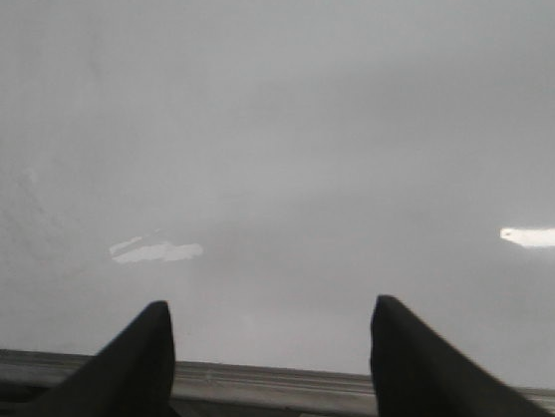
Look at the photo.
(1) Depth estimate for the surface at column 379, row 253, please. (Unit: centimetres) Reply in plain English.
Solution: Approximately 23.5 cm.
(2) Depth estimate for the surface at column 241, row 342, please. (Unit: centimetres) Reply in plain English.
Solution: Approximately 26.2 cm.
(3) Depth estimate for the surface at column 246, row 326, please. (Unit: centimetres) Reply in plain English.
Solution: Approximately 26.1 cm.
